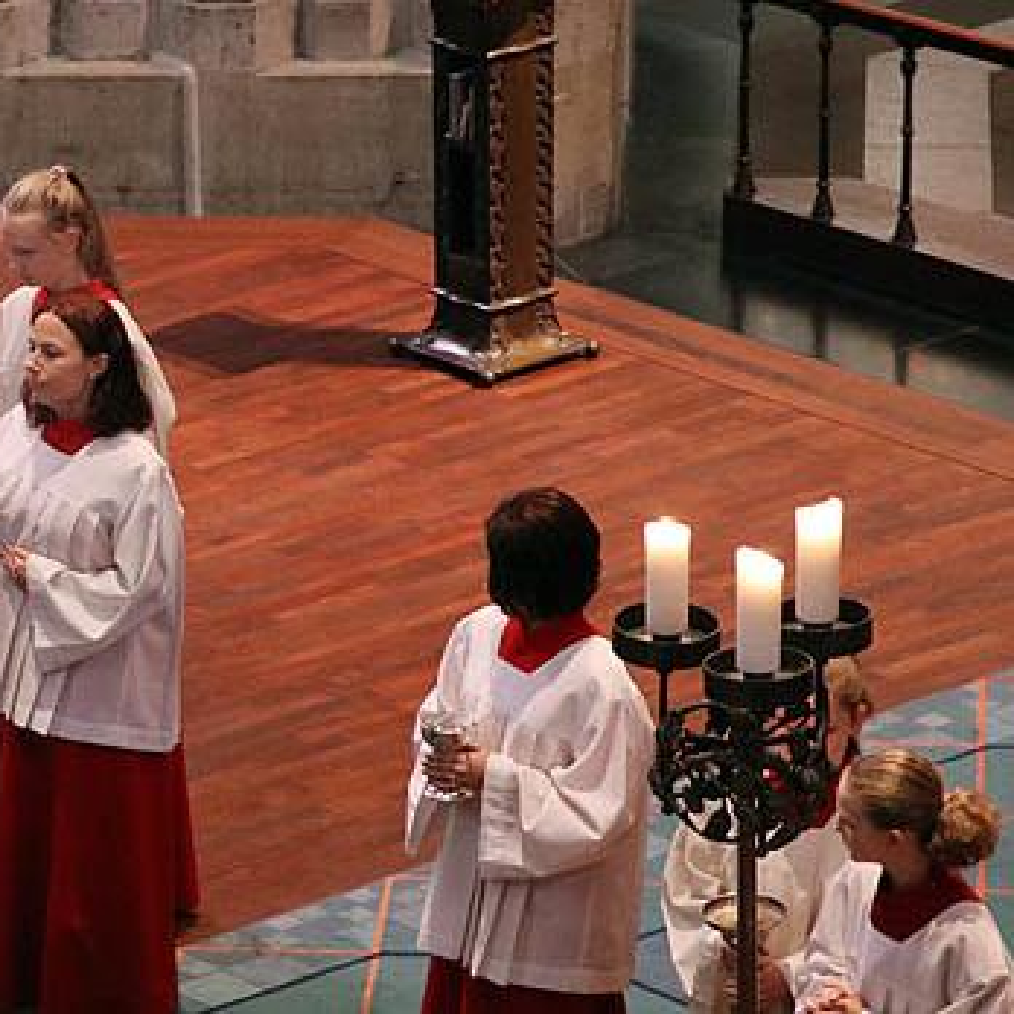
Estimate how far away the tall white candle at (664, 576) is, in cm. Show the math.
Opposite edges: (667, 516), (667, 637)
True size ≈ 18.0 cm
Apparent size = 637 − 516 = 121 px
Focal length ≈ 7720 px
Depth = focal length × true size ÷ apparent size = 7720 × 18.0 ÷ 121 = 1148.4 cm
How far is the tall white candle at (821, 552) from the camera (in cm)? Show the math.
Opposite edges: (819, 501), (818, 624)
True size ≈ 17.9 cm
Apparent size = √((819 − 818)² + (624 − 501)²) = 123 px
Depth = focal length × true size ÷ apparent size = 7720 × 17.9 ÷ 123 = 1123.5 cm
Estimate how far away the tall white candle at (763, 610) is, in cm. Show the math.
Opposite edges: (759, 548), (759, 675)
True size ≈ 18.1 cm
Apparent size = 675 − 548 = 127 px
Depth = focal length × true size ÷ apparent size = 7720 × 18.1 ÷ 127 = 1100.3 cm
